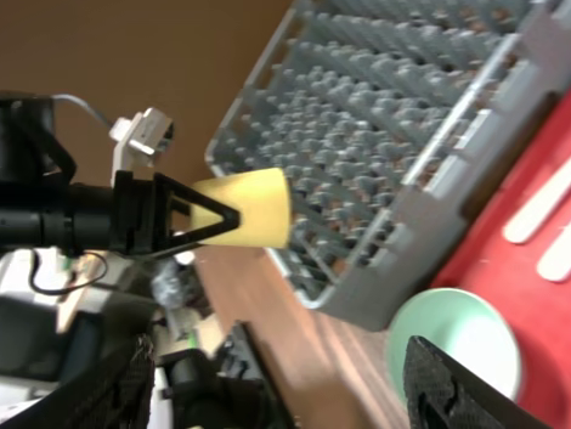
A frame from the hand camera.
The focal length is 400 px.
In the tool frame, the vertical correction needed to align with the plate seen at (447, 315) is 180 mm down.
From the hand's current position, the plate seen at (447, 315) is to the right.
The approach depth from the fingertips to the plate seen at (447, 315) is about 232 mm.
